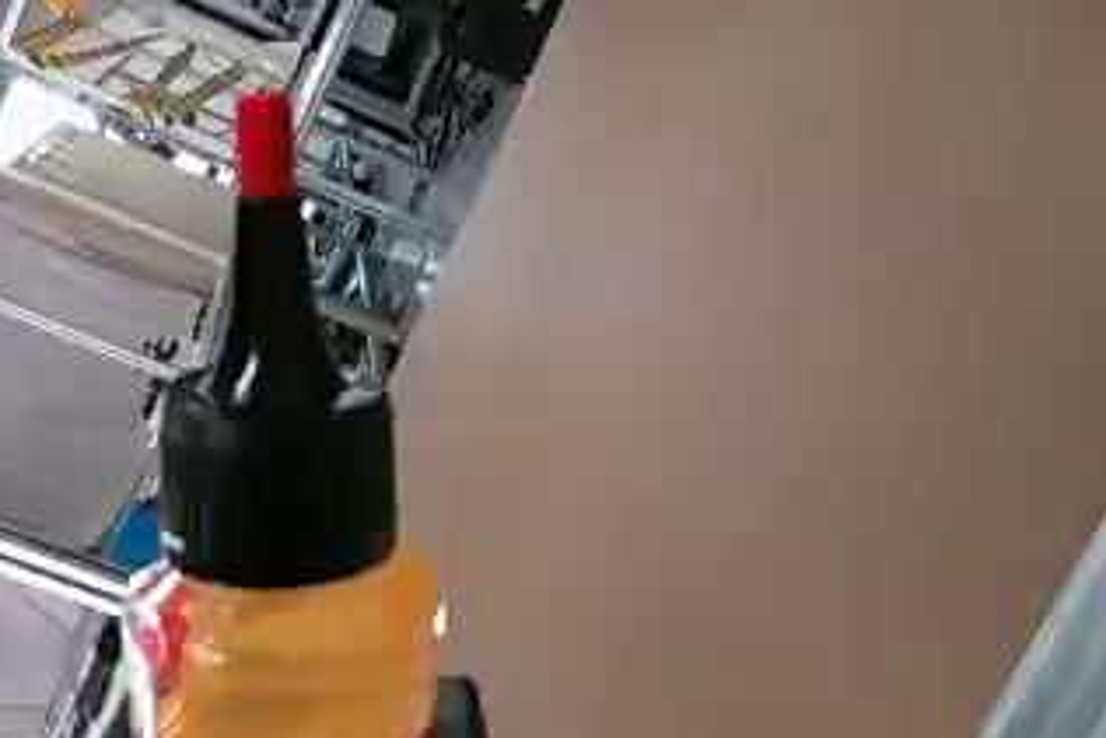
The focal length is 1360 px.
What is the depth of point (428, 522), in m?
1.06
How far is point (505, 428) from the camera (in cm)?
96.4
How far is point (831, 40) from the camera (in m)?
0.70
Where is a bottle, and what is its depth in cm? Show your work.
Pixel: (285, 620)
Opposite edges: (131, 592), (439, 592)
Apparent span = 439 - 131 = 308 px
Real span ≈ 2.8 cm
Distance from the camera = focal length * real span / apparent span = 1360 * 2.8 / 308 = 12.4 cm
